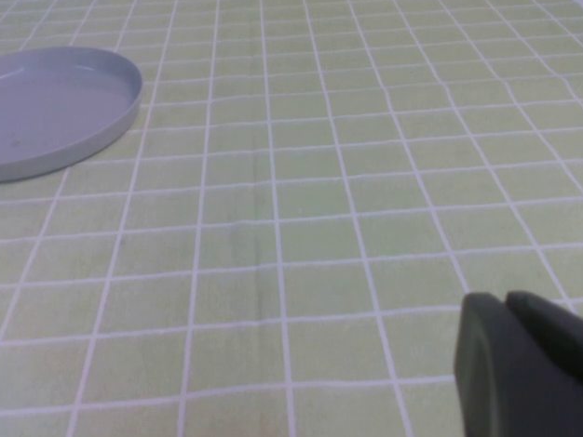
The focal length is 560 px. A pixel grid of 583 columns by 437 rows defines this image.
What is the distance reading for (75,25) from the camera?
2.060ft

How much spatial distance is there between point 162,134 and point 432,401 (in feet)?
0.966

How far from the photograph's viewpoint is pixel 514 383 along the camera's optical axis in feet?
0.264

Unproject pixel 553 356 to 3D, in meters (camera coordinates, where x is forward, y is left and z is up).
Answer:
(0.089, -0.041, -0.022)

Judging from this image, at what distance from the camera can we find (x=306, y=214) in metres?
0.372

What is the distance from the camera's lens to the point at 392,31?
0.589 m

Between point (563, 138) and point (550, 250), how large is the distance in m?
0.130

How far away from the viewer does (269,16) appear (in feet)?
2.069

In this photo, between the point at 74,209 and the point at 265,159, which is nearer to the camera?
the point at 74,209

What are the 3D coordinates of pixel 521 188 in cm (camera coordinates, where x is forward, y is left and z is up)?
(38.5, -15.4, 2.0)

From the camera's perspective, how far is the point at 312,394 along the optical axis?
26.9 centimetres

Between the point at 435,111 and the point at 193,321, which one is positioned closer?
the point at 193,321

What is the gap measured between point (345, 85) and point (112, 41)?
0.845 feet

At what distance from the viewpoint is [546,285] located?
318 millimetres

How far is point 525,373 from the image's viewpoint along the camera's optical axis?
0.273 ft

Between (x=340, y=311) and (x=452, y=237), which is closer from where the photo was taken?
(x=340, y=311)

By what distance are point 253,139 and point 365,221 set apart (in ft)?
0.415

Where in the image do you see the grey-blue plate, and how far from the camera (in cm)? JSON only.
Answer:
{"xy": [48, 102], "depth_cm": 49.4}
